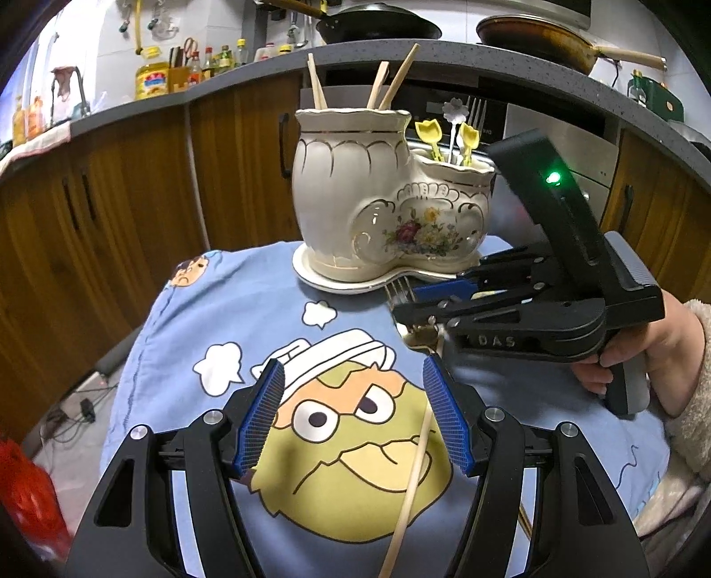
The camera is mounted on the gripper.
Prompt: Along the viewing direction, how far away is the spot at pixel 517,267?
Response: ~162 mm

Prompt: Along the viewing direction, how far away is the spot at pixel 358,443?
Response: ~135 mm

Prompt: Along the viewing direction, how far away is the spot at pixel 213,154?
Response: ~642 mm

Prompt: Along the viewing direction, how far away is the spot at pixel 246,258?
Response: ~263 mm

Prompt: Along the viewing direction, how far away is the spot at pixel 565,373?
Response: ~168 mm

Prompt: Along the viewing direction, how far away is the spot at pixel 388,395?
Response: ~163 mm

